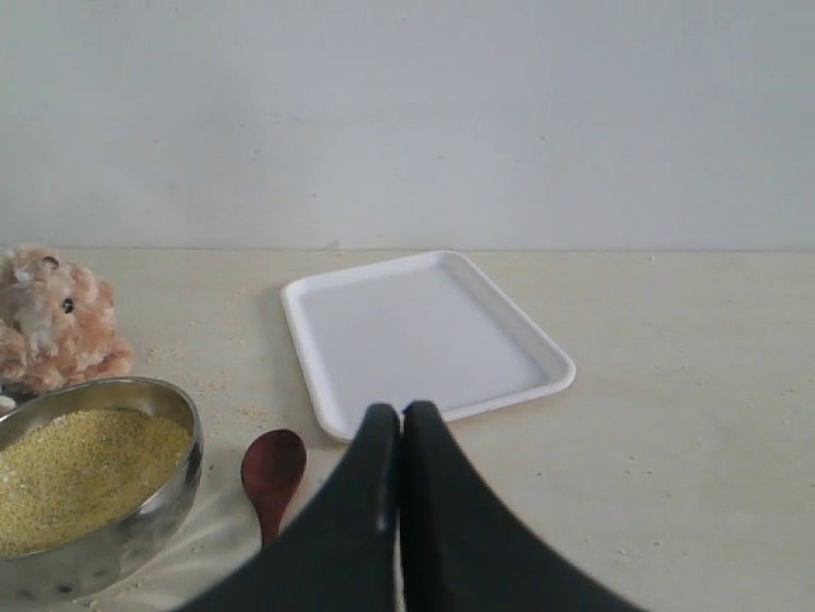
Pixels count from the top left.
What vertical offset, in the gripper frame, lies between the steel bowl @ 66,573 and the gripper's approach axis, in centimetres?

16.0 cm down

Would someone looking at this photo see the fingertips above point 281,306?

no

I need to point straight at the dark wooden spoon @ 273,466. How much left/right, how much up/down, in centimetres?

8.1 cm left / 18.0 cm down

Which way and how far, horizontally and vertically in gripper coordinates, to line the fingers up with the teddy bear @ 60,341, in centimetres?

23.2 cm left / 11.9 cm down

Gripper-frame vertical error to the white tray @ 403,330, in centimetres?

16.4 cm down

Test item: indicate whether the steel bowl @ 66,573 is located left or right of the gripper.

left

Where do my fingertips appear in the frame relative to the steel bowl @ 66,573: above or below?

above

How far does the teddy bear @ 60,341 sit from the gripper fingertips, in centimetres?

about 39.3 cm

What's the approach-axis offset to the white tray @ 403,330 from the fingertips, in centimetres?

about 40.2 cm

